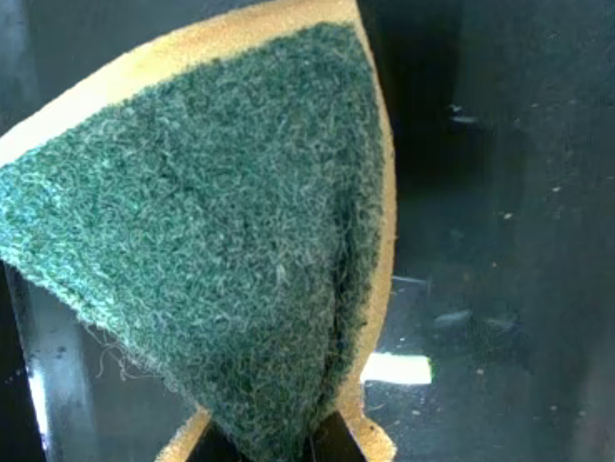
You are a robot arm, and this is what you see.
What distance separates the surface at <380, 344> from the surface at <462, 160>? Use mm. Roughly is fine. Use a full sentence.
distance from the surface at <380, 344> to the surface at <462, 160> is roughly 51 mm
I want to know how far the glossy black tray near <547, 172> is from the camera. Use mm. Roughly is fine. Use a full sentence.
The distance between the camera and the glossy black tray near <547, 172> comes out to 118 mm.
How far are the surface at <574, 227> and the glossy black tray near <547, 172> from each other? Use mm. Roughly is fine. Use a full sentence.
Going straight from the surface at <574, 227> to the glossy black tray near <547, 172> covers 14 mm.
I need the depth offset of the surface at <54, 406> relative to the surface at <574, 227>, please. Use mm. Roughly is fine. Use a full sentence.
The depth gap between the surface at <574, 227> and the farther surface at <54, 406> is 39 mm.
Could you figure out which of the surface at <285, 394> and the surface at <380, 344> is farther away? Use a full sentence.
Checking the surface at <285, 394> against the surface at <380, 344>, the farther from the camera turns out to be the surface at <380, 344>.
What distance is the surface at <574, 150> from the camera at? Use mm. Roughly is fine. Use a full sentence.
Relative to the camera, the surface at <574, 150> sits at a depth of 116 mm.
